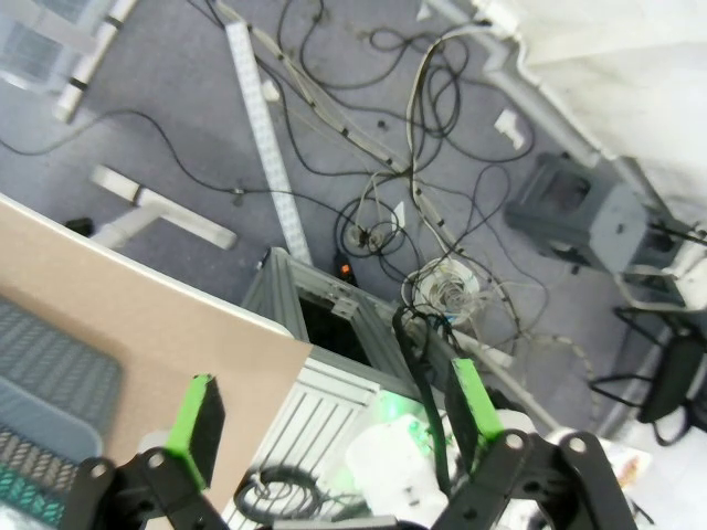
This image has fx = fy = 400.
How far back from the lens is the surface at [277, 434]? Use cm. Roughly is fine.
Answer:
65 centimeters
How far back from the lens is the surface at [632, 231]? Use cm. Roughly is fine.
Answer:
111 centimeters
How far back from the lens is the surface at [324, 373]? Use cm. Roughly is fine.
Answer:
63 centimeters
